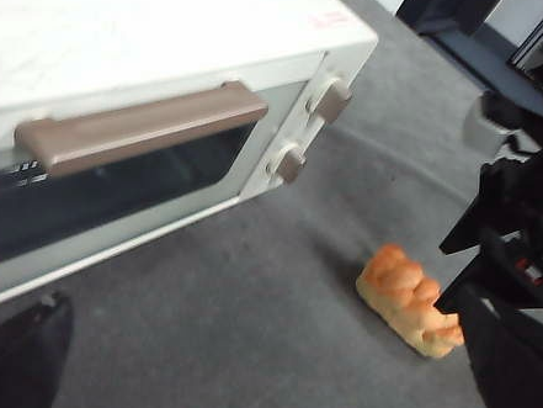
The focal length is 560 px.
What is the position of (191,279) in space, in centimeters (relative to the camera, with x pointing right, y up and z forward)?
(-6.5, -6.1, 45.6)

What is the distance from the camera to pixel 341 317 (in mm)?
500

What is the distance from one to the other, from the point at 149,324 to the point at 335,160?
0.315 metres

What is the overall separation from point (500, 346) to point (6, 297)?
0.330 m

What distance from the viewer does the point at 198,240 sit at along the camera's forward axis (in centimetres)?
48.4

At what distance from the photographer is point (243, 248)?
0.500 meters

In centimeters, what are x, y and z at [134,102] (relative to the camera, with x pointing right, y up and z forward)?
(-6.8, 5.0, 27.5)

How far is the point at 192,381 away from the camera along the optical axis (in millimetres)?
402

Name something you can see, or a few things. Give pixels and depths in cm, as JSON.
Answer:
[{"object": "oven", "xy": [88, 21], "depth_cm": 27.6}, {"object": "bread", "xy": [409, 298], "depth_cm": 49.0}]

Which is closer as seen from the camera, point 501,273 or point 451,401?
point 501,273

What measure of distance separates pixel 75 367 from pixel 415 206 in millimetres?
422

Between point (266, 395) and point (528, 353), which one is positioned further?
point (266, 395)

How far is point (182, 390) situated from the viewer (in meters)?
0.395

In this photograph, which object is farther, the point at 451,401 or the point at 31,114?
the point at 451,401

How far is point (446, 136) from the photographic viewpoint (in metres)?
0.795

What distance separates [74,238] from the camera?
35.8 cm

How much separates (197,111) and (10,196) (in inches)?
4.02

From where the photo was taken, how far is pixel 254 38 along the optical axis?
0.334 m
